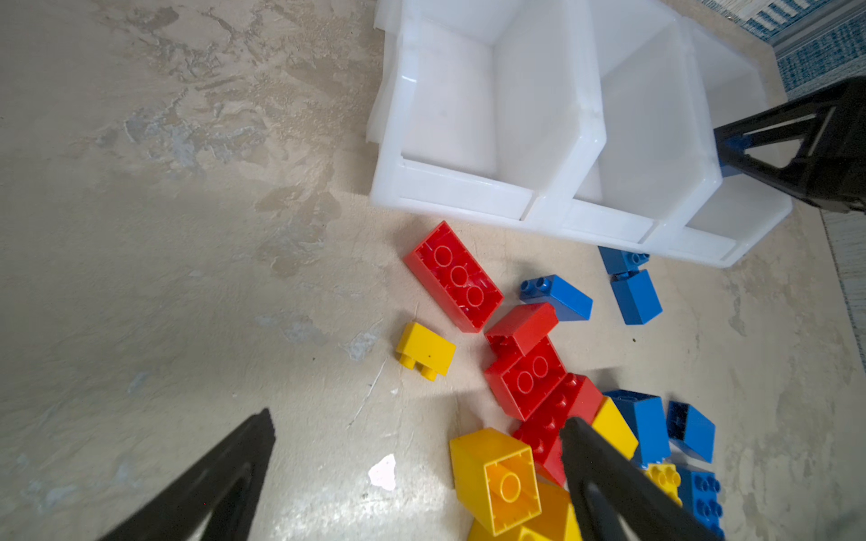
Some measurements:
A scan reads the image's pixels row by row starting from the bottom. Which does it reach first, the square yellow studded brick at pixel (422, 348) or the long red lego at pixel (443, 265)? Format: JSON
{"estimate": "the square yellow studded brick"}
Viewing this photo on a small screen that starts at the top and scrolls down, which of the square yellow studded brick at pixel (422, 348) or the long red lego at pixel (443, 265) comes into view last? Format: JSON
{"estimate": "the square yellow studded brick"}
